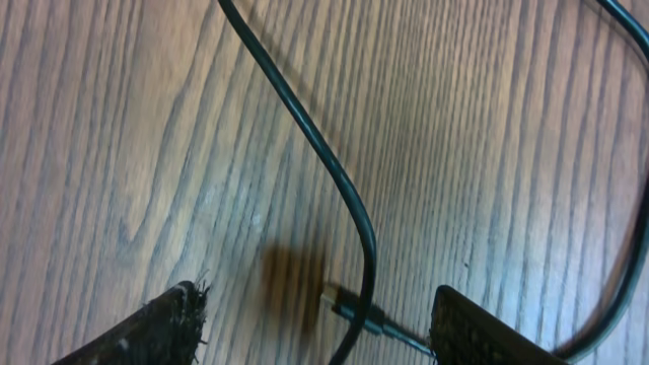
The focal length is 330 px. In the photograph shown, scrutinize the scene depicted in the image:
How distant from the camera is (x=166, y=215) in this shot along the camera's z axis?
14.9 centimetres

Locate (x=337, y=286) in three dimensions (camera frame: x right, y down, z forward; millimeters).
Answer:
(7, 47, 146)

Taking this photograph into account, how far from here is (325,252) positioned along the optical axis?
14.7 cm

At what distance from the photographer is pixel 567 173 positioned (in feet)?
0.48

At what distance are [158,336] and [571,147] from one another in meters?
0.17

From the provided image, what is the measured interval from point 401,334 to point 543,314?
0.209ft

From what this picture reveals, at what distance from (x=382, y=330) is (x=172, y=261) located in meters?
0.10

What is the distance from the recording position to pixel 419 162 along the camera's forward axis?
148 millimetres

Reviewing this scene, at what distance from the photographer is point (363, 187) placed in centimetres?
14.8

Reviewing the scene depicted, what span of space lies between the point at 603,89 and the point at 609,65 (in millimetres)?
12

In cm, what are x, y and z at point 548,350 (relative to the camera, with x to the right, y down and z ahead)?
(10.0, 7.5, 14.3)

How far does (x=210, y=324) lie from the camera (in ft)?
0.48

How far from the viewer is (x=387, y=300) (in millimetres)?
146

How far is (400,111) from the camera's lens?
15.0cm
